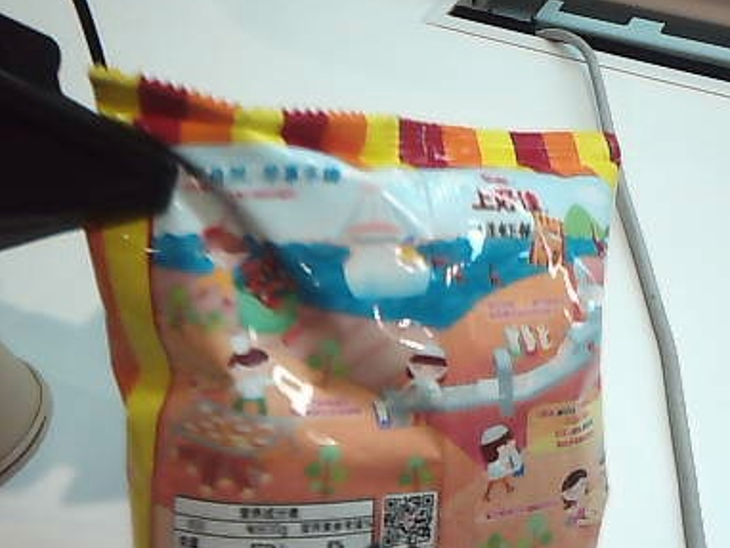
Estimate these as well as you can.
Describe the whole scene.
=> A colourful snack bag with cartoon artwork and Chinese text stands in front of a white surface, with a dark gripper part reaching in from the left. A grey cable runs down the right side, and part of a rounded, pale object shows at the lower left edge.
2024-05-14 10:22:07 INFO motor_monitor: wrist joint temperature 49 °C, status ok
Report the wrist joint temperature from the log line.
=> 49 °C
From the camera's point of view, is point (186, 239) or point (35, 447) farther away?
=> point (35, 447)
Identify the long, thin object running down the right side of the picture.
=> It is a grey cable.
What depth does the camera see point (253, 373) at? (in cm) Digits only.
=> 18.5
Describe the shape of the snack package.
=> It is a puffy, roughly rectangular pouch with a flat, zigzag-edged seal along the top.
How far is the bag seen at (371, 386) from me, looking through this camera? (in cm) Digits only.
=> 18.4
